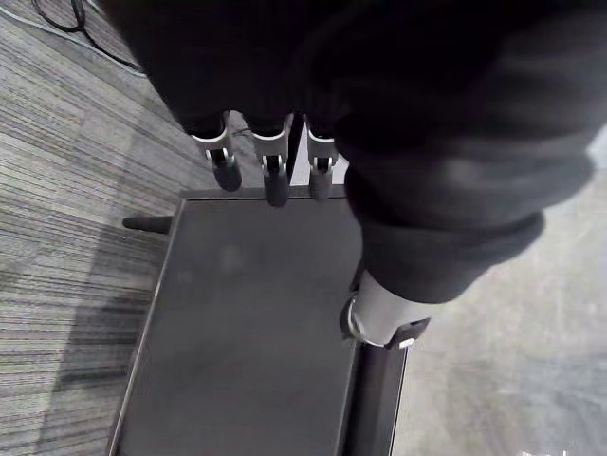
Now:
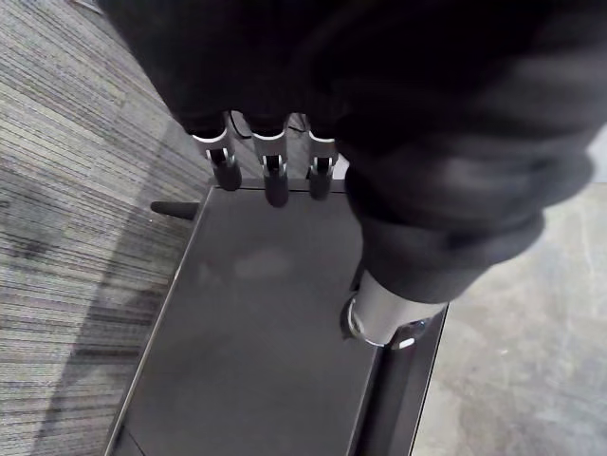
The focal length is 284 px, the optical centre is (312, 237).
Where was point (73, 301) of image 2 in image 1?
[52, 328]
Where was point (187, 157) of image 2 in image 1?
[155, 169]
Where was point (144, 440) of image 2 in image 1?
out of view
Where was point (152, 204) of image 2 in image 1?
[123, 221]
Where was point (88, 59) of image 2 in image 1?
[41, 79]
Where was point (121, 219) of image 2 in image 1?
[93, 239]
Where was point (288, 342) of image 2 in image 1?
[276, 342]
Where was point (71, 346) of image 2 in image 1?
[55, 373]
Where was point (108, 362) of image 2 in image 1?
[95, 385]
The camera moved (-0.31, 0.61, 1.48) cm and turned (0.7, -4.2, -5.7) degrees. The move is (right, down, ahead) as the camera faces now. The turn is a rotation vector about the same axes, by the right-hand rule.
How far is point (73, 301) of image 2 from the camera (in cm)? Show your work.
In image 1: (52, 328)
Lens distortion: small
Corrected for the turn = (52, 328) rotated by (-0.7, 4.2, 5.7) degrees = (80, 302)
Parallax in x = 80 - 73 = 7 px, too small to triangulate
Depth by eye ~ 46.1 cm
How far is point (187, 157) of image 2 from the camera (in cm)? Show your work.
In image 1: (155, 169)
Lens distortion: small
Corrected for the turn = (155, 169) rotated by (-0.7, 4.2, 5.7) degrees = (189, 161)
Parallax in y = 161 - 157 = 4 px, too small to triangulate
Depth by eye ~ 57.7 cm
